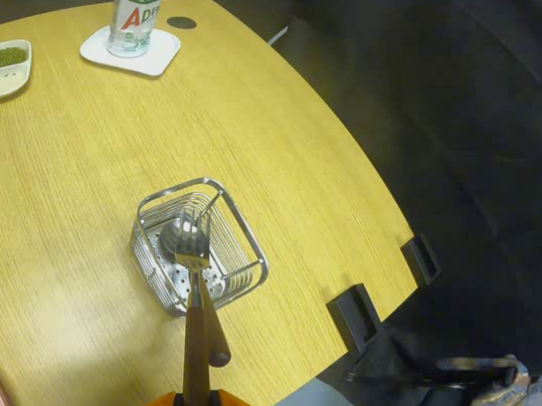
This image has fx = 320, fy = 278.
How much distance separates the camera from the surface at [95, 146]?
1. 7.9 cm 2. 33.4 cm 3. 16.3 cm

2. 33.4 cm

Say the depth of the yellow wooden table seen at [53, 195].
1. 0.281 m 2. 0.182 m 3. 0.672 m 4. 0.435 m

1. 0.281 m

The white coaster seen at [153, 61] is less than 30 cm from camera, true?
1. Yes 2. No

2. No

